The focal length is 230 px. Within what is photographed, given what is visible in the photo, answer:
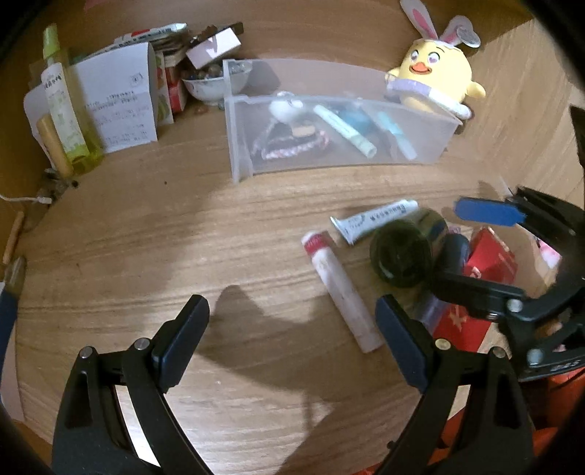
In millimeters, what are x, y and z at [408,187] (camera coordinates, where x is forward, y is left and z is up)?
(210, -122, 52)

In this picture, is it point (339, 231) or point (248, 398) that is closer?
point (248, 398)

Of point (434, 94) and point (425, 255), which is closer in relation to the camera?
point (425, 255)

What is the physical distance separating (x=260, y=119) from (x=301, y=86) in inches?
6.96

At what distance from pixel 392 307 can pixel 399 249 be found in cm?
4.8

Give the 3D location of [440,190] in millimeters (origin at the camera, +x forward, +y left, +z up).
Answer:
(215, -172, 53)

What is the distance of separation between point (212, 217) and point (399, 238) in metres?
0.134

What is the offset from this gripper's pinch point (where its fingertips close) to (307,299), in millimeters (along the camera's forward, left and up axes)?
(5, -10, -4)

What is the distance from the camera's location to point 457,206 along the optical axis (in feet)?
0.448

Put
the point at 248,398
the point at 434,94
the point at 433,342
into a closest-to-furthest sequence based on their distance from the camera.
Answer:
1. the point at 433,342
2. the point at 248,398
3. the point at 434,94

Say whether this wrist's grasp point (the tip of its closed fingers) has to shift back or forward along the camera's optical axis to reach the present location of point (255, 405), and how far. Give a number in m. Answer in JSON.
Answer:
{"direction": "back", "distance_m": 0.035}

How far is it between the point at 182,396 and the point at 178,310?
2.16 inches

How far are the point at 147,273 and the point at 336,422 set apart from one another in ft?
0.506

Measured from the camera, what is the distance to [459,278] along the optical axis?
0.088 meters

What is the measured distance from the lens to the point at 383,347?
119 millimetres

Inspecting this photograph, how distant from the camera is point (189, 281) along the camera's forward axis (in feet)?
0.441

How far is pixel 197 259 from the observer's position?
0.144 m

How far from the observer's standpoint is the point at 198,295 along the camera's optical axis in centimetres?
10.5

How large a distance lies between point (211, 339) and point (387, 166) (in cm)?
23.6

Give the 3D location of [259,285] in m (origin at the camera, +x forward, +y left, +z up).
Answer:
(0.138, 0.020, -0.031)

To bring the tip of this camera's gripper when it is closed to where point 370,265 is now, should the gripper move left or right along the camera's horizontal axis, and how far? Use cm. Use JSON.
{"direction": "right", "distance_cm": 5.6}

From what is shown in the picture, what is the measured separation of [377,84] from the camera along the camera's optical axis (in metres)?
0.279

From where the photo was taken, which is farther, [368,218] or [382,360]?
[368,218]

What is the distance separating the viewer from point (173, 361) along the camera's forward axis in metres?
0.066

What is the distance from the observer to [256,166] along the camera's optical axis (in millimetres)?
185

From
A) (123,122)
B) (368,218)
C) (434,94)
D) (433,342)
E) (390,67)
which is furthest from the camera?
(390,67)

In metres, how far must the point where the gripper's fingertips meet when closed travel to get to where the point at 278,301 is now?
0.010
